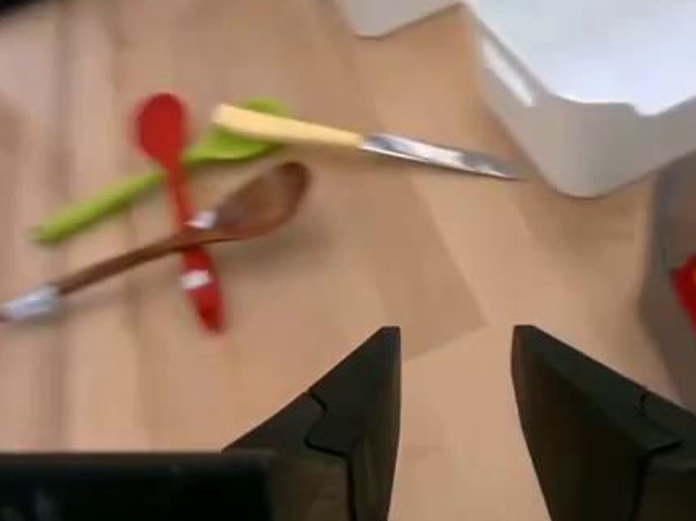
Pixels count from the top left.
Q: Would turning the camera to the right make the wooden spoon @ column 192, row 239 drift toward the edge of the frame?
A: Yes
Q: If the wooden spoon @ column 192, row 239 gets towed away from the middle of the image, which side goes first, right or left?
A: Left
